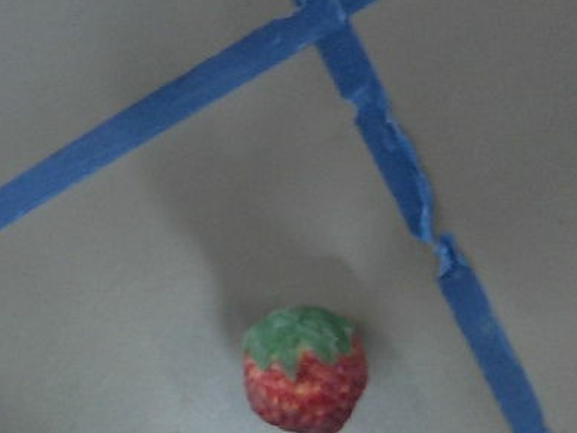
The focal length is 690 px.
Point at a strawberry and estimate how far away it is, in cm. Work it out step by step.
Location: (306, 363)
Endpoints: (305, 306), (305, 432)
Size in the image = 432 - 306 = 126 px
Physical size ≈ 3.1 cm
Distance = focal length × physical size / size in the image = 690 × 3.1 / 126 = 17.0 cm
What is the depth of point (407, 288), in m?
0.18
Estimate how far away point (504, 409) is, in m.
0.19
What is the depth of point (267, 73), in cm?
17.3
